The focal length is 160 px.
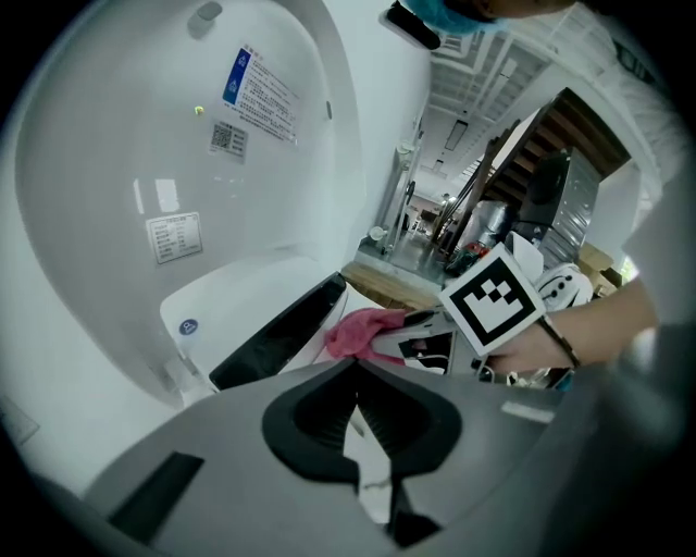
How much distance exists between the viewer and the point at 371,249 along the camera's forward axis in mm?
1512

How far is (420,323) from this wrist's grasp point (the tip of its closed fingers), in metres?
0.103

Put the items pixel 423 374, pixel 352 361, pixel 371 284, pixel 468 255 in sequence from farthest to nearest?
pixel 468 255 > pixel 371 284 > pixel 352 361 > pixel 423 374

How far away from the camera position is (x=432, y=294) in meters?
1.282

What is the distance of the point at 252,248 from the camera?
7.72 inches

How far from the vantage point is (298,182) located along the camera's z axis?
0.821 ft

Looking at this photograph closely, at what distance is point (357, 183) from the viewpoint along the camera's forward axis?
339 millimetres

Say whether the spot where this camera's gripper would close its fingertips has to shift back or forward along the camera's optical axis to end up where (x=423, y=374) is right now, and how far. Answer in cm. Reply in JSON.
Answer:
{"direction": "back", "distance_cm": 3.5}

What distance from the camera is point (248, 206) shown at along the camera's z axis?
0.174 m

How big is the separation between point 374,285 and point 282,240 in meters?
0.937

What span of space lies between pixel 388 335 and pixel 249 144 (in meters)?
0.284

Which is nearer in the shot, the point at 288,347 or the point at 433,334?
the point at 433,334

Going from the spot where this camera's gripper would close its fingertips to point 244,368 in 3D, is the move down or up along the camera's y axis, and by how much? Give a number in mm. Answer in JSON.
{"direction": "down", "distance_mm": 35}

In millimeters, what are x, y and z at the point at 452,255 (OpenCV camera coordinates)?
(1732, -378, 2494)

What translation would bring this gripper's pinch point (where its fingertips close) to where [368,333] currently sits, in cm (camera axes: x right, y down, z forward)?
(1.5, 1.7, 9.1)

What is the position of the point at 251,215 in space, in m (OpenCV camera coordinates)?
(-0.124, -0.078, 0.183)

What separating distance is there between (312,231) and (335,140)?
209 mm

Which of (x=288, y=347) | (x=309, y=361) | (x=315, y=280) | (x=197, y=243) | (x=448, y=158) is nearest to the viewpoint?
(x=197, y=243)

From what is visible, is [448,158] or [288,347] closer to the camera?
[288,347]

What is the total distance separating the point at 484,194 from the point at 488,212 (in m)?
0.921

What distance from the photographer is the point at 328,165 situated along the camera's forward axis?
1.033ft

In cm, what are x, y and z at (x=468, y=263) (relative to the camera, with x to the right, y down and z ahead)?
(122.5, -14.2, 149.0)

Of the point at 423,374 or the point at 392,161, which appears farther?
the point at 392,161

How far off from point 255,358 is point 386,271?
4.249 feet

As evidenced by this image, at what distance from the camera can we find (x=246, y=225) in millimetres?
179

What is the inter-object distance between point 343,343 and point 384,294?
35.62 inches

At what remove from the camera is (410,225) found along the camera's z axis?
477.0cm
